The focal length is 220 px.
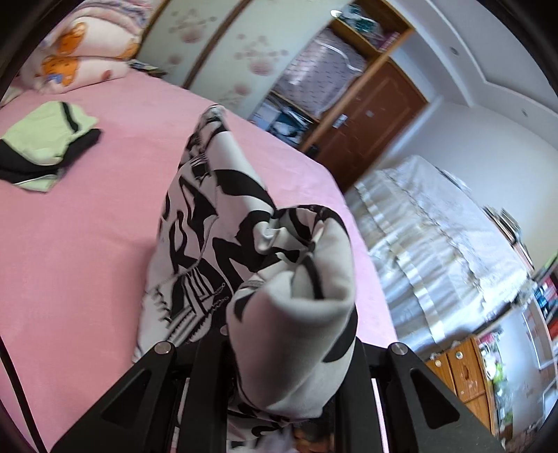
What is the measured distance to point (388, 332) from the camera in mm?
527

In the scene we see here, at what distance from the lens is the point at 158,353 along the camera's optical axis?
6.2 centimetres

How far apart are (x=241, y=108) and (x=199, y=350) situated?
7.297ft

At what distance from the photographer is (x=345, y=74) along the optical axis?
1.73m

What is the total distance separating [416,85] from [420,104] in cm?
36.1

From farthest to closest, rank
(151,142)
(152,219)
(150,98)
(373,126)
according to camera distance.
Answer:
(373,126)
(150,98)
(151,142)
(152,219)

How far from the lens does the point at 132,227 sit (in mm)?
293

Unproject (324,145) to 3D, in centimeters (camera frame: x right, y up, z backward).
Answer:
(63.4, 129.4, -281.7)

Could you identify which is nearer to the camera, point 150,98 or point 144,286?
point 144,286

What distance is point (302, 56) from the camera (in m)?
1.55

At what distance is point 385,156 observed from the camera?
3.01 m

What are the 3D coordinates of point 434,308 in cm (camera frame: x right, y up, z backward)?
(91.9, -42.9, -96.8)

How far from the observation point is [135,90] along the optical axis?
0.64m

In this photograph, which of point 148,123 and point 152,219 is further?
point 148,123

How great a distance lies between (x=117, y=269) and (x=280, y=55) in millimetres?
2163

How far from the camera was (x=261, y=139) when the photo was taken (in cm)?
106.0

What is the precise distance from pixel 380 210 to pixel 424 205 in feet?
1.28

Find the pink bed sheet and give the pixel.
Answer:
(87, 244)
